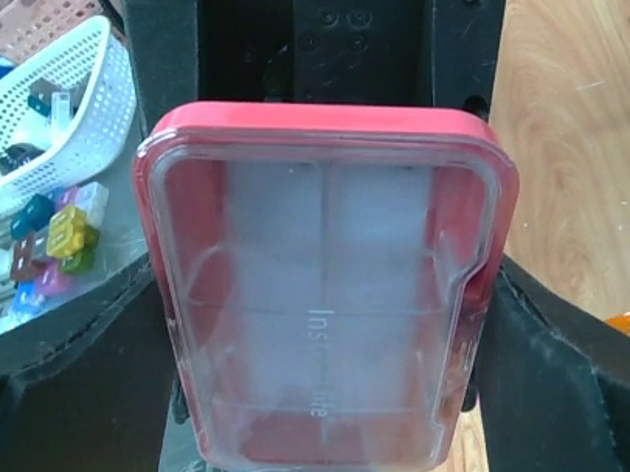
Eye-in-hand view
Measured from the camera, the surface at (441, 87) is 6.5 inches away.
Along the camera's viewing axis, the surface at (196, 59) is 6.4 inches out.
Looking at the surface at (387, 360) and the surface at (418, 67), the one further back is the surface at (418, 67).
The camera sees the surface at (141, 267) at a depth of 5.0 inches.
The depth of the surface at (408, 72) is 7.1 inches.
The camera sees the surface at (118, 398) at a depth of 4.0 inches.
